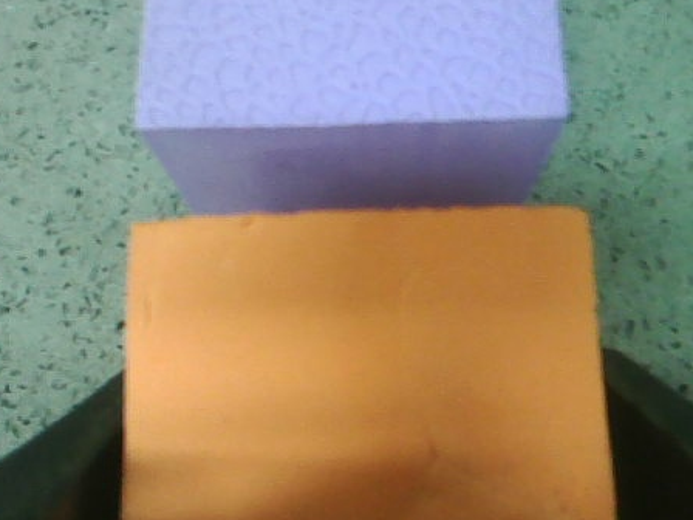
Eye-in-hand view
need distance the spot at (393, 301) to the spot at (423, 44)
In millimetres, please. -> Best guess: 40 mm.
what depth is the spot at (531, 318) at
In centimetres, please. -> Roughly 8.9 cm from the viewpoint.
